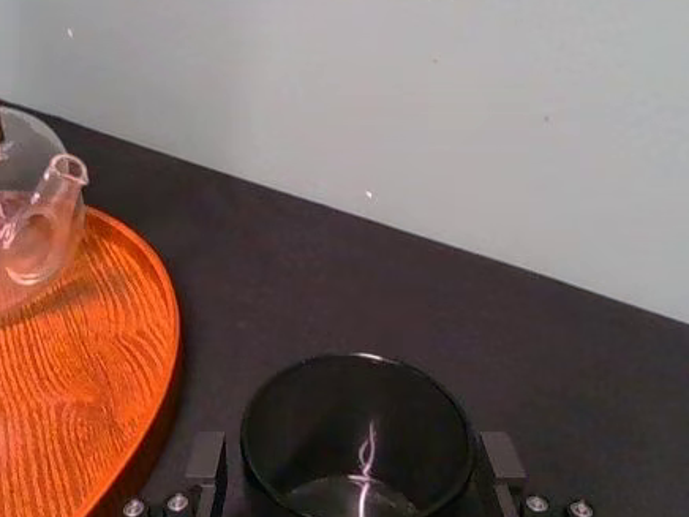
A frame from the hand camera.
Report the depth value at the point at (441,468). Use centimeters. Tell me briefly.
Somewhere near 18.7 centimetres.

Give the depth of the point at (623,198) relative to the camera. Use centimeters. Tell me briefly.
About 33.3 centimetres.

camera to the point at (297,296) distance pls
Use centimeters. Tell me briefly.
It's about 33.8 centimetres away.

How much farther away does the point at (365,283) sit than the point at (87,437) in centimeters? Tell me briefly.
11.2 centimetres more distance.

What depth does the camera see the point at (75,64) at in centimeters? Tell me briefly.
The camera is 52.2 centimetres from the point at (75,64).

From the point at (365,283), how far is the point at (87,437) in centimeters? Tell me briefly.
16.8 centimetres or so.

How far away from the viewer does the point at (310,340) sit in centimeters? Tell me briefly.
It's roughly 30.5 centimetres from the lens.

